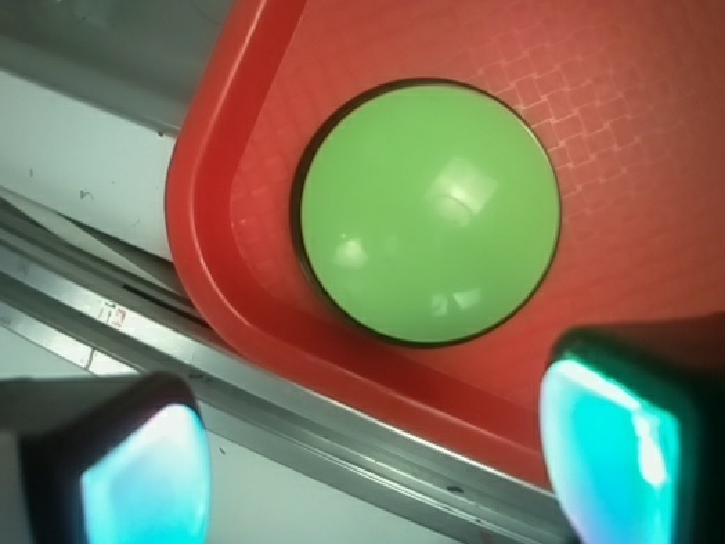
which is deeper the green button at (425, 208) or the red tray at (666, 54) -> The more distant is the red tray.
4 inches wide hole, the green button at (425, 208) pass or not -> yes
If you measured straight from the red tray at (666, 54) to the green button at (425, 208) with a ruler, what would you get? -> About 0.106 metres apart.
